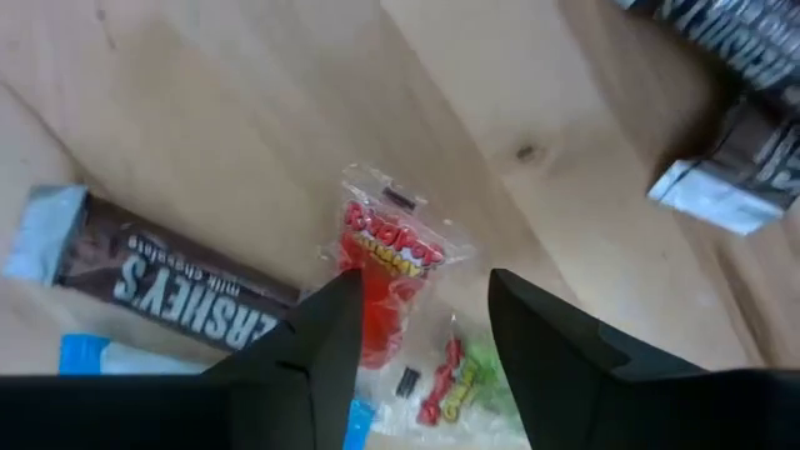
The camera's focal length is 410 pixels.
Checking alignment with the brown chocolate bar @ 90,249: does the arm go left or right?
left
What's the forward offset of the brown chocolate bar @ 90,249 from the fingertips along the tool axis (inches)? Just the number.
0.2
